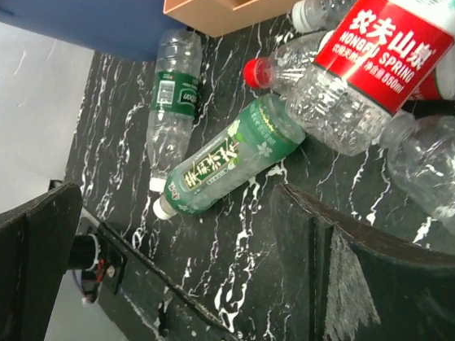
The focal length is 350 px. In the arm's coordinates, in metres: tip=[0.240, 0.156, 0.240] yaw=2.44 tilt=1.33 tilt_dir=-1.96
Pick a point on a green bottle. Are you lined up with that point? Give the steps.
Green bottle: pixel (261, 137)
Spot straight below the gripper: (397, 220)
Error right in the picture ≈ -0.084 m
Error up in the picture ≈ 0.082 m
Picture right, in the arm's axes = (cos(yaw), sin(yaw)) = (cos(2.44), sin(2.44)) = (-0.764, 0.645)
Picture up, in the arm's axes = (-sin(yaw), cos(yaw)) = (-0.645, -0.764)
Move = error right · picture right + error up · picture up = -0.084 · (-0.764, 0.645) + 0.082 · (-0.645, -0.764) = (0.011, -0.117) m
New position = tip + move = (0.240, 0.156) + (0.011, -0.117) = (0.251, 0.039) m
Distance to move = √(0.011² + (-0.117)²) = 0.118 m
Lined up (within 0.02 m)? 0.118 ≥ 0.02, so no
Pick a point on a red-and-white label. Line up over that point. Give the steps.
Red-and-white label: pixel (384, 50)
Spot straight below the gripper: (397, 220)
Error right in the picture ≈ 0.056 m, after correcting for the viewing angle (in raw pixels, the point is left of the landing spot)
Error up in the picture ≈ 0.083 m
Picture right, in the arm's axes = (cos(yaw), sin(yaw)) = (cos(2.44), sin(2.44)) = (-0.764, 0.645)
Picture up, in the arm's axes = (-sin(yaw), cos(yaw)) = (-0.645, -0.764)
Move = error right · picture right + error up · picture up = 0.056 · (-0.764, 0.645) + 0.083 · (-0.645, -0.764) = (-0.096, -0.027) m
New position = tip + move = (0.240, 0.156) + (-0.096, -0.027) = (0.144, 0.129) m
Distance to move = √((-0.096)² + (-0.027)²) = 0.100 m
Lined up to begin with (within 0.02 m)? 0.100 ≥ 0.02, so no
